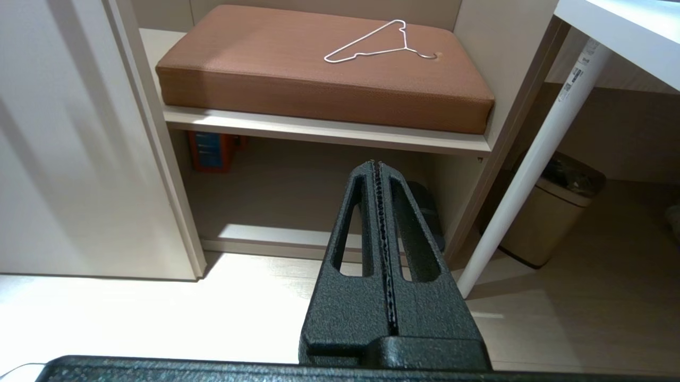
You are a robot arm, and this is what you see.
Please compute the straight-line distance between the spot at (292,40) and the bin at (552,217). In meters, please. Approx. 0.775 meters
Looking at this photo, what's the depth of the bin at (552,217)? In meters, please. Approx. 0.861 meters
How far is the spot at (97,120) to the spot at (41,25)? In meters, please. Approx. 0.148 meters
How far apart, point to point, are the spot at (281,300) and the spot at (92,251)? In meters, please. Approx. 0.457 meters
Given the spot at (67,248) and the spot at (41,25), return the one farther from the camera. The spot at (67,248)
Please estimate how far the spot at (153,244) lies from the spot at (67,248). In meters, please. Approx. 0.202 meters
